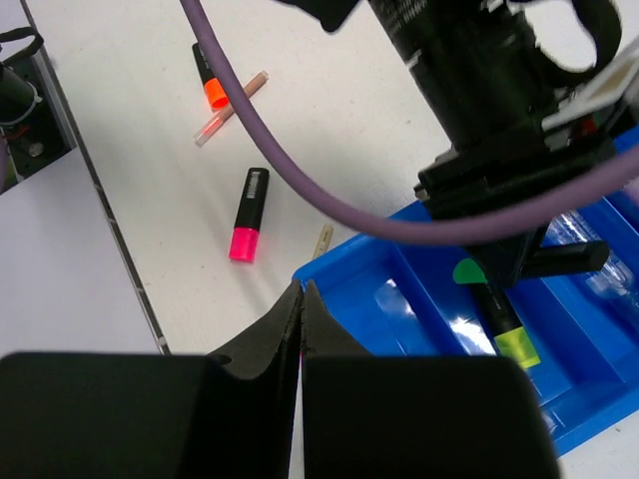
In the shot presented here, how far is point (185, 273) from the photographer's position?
1.371 ft

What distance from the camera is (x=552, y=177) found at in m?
0.18

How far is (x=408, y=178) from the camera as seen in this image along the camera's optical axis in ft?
1.34

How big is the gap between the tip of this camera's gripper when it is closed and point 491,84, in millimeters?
137

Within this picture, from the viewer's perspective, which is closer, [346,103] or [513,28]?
[513,28]

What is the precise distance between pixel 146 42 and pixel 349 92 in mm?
299

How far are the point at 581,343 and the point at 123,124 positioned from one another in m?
0.54

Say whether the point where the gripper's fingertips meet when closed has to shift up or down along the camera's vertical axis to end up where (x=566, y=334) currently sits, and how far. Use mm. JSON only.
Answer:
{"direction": "down", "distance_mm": 55}

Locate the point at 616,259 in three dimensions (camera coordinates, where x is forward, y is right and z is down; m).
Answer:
(0.330, 0.254, 0.012)

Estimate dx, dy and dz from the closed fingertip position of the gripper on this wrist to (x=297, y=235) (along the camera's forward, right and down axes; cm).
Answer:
(26.2, -1.7, -2.8)

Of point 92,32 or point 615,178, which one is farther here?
point 92,32

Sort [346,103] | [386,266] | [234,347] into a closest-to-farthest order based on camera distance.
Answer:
[234,347], [386,266], [346,103]

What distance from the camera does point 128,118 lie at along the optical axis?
49.4 cm

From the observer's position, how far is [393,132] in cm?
42.9

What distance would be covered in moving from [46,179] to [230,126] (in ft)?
0.80

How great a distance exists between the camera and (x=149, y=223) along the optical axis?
0.44 meters

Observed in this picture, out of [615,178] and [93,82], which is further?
[93,82]

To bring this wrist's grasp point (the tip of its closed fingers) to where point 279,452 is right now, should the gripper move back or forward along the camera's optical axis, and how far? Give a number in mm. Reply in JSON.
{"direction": "back", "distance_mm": 80}

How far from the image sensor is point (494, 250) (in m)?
0.25

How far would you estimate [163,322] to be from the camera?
0.41 meters

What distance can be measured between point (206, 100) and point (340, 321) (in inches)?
12.55

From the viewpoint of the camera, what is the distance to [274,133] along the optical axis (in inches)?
17.82

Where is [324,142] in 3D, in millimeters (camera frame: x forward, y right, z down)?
(439, 6, -116)

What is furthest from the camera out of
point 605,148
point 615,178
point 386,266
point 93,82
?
point 93,82

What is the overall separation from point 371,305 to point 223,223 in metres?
0.18

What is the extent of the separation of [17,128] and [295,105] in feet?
1.20

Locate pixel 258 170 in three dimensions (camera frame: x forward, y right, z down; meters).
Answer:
(0.429, -0.067, -0.083)
